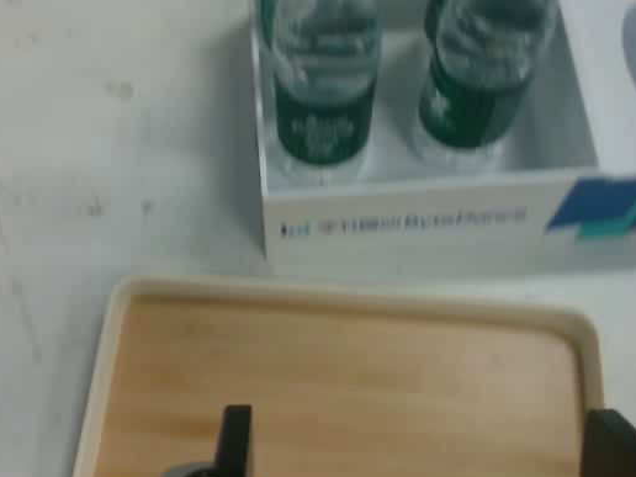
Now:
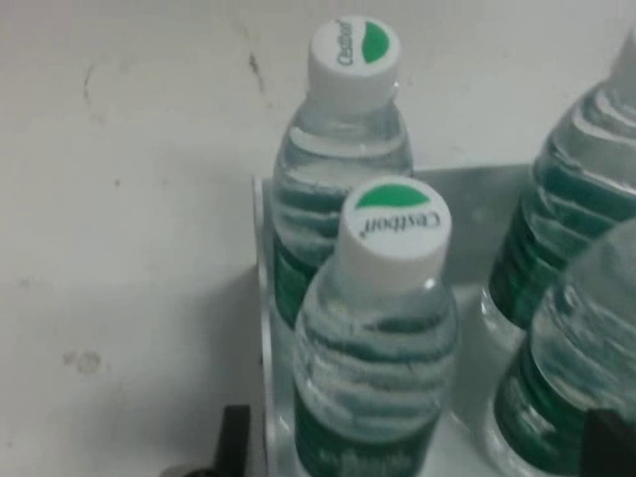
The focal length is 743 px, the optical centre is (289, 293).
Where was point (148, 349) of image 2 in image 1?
[168, 82]
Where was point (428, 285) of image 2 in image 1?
out of view
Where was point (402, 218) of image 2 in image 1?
out of view
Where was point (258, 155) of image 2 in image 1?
out of view
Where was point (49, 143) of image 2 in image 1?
out of view
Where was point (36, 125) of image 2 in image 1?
out of view
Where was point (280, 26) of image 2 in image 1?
out of view
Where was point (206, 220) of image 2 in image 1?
out of view
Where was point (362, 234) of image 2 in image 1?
out of view
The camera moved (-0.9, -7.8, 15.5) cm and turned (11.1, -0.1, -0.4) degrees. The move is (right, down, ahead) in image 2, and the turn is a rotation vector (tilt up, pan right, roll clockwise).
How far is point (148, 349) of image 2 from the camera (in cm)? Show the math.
Same point in image 1: (168, 82)
Lens distortion: small
Without the rotation = (168, 82) rotated by (-11.1, 0.1, 0.4) degrees = (174, 230)
Disparity in y = 230 − 349 = -119 px
Pixels from centre = 230 − 293 = -63 px
Depth = (focal length × move down − pixels from centre × move ahead) / disparity = (743 × (-7.8) − (-63) × 15.5) / (-119) = (-5795.4 − (-976.5)) / (-119) = -4818.9 / (-119) = 40.5 cm
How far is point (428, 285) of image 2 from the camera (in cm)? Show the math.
Same point in image 1: out of view, so can't triangulate
Depth by eye ≈ 22.2 cm
